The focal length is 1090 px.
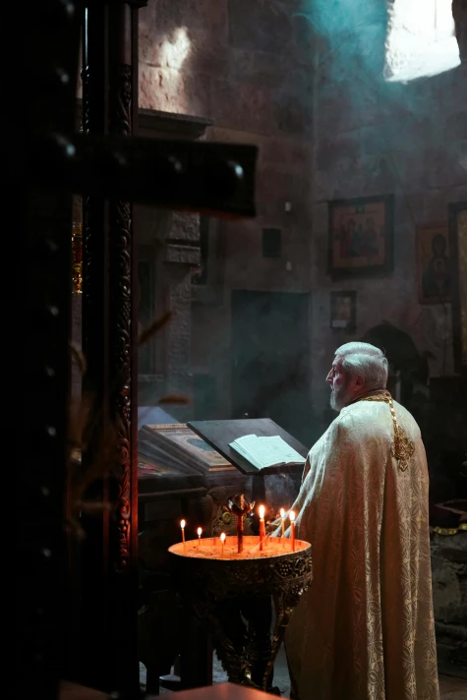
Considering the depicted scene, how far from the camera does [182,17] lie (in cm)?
1073

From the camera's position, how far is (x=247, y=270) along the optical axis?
37.0 feet

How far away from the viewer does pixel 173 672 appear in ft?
18.6

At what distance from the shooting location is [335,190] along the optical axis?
38.2 ft

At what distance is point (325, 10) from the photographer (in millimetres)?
11695

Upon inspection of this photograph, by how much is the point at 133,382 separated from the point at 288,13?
935cm

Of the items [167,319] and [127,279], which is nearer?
[167,319]

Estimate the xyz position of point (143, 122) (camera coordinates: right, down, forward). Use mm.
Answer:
(-756, -1902, 9081)

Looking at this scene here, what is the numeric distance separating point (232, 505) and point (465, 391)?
6.03 metres

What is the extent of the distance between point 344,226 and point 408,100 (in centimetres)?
149

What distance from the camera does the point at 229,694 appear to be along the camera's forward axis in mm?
2056

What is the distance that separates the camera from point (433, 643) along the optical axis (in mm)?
4991

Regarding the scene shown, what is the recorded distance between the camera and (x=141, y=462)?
4947mm

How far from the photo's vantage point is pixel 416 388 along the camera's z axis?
1026 centimetres

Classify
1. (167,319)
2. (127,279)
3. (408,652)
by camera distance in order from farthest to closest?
1. (408,652)
2. (127,279)
3. (167,319)

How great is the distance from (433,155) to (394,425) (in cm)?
609

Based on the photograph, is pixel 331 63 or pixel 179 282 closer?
pixel 179 282

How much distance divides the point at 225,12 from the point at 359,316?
341 centimetres

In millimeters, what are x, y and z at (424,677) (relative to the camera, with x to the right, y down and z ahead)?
(860, 1478, 4929)

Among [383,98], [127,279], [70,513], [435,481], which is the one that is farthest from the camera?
[383,98]

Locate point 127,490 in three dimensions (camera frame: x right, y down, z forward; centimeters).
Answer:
(-31, 41, 315)

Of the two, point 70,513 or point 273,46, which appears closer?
point 70,513

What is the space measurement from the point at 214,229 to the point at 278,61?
2059 mm
